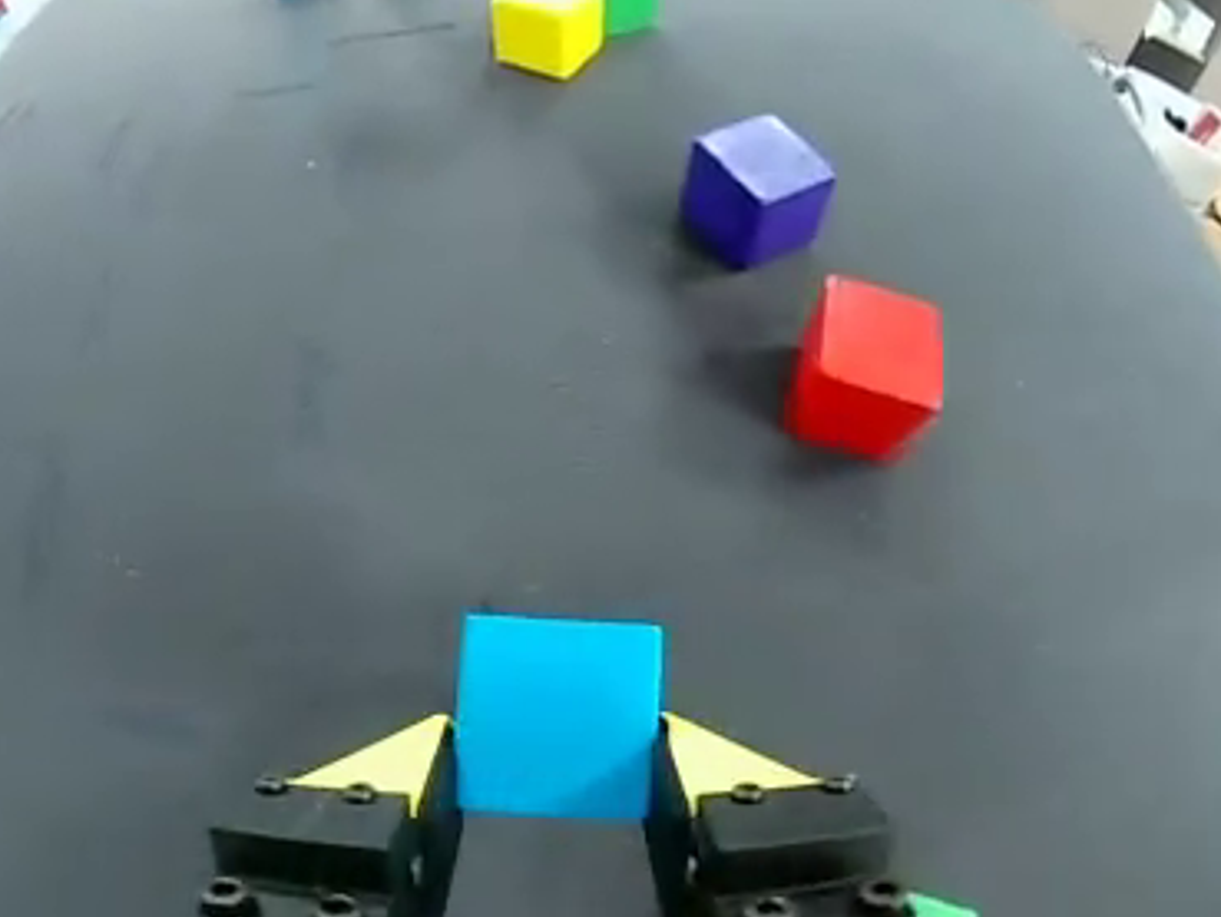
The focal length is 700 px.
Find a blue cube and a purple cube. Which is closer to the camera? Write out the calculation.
Blue cube: at (560, 693), depth: about 10.2 cm
Purple cube: at (759, 183), depth: about 16.9 cm
Comparison: 10.2 < 16.9
Closer to the camera: blue cube
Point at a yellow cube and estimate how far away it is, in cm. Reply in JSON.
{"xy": [544, 14], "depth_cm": 21.0}
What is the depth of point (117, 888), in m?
0.124
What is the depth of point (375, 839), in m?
0.067
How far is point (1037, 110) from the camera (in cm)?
24.1
